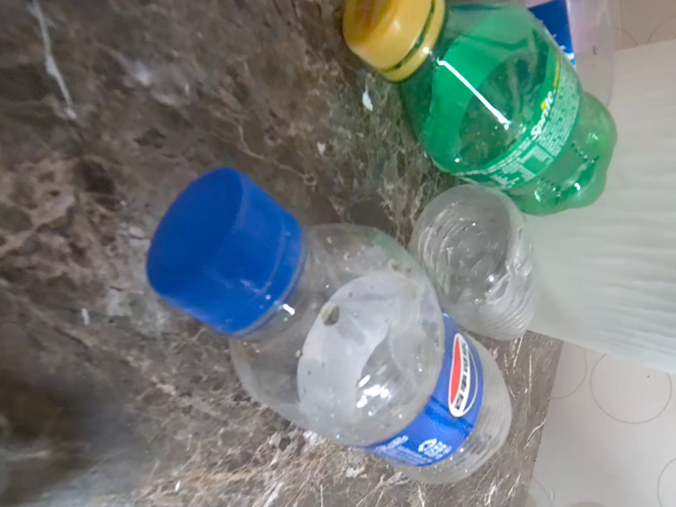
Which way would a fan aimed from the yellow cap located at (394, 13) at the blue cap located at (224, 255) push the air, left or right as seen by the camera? left
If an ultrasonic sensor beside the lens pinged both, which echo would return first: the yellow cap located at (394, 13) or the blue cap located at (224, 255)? the blue cap
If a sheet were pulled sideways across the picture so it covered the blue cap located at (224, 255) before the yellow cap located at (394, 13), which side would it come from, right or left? left
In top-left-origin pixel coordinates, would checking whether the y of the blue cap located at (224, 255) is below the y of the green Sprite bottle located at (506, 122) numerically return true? no
